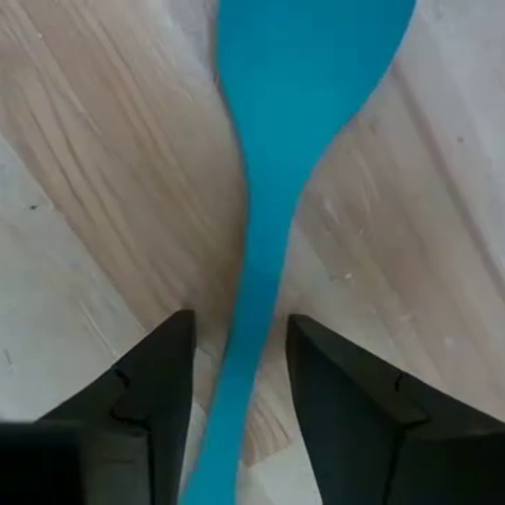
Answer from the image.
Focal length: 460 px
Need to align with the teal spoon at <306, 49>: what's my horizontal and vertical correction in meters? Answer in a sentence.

Shift 0.010 m to the right and 0.062 m up.

